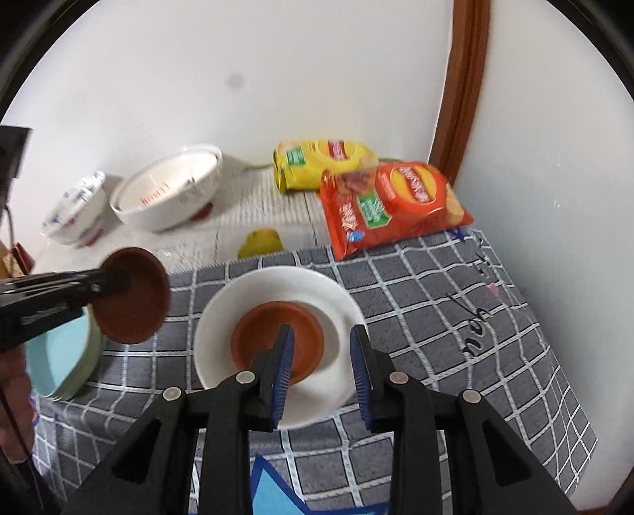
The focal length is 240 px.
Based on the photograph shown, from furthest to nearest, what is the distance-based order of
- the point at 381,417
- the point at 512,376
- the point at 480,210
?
the point at 480,210
the point at 512,376
the point at 381,417

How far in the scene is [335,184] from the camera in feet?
0.92

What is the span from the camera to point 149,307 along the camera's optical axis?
0.15 metres

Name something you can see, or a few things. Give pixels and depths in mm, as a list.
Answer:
- white plate (337, 305): 185 mm

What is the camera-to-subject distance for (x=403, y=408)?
0.06 meters

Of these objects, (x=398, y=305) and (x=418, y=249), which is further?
(x=418, y=249)

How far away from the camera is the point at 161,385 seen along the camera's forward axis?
0.580 feet

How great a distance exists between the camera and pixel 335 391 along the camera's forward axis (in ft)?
0.48

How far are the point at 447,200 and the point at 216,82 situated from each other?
16.22 inches

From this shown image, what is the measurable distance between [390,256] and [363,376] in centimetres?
22.2

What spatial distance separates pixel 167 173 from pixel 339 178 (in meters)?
0.32

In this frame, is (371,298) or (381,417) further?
(371,298)

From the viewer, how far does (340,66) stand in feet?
1.04

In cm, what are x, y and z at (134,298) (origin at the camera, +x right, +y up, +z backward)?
(-14.4, -2.2, -14.6)

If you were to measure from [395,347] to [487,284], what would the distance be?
6.29 inches

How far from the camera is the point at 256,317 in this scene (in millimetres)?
188

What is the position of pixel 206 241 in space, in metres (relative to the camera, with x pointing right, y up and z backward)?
(-0.151, 0.037, -0.292)

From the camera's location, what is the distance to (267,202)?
348 mm
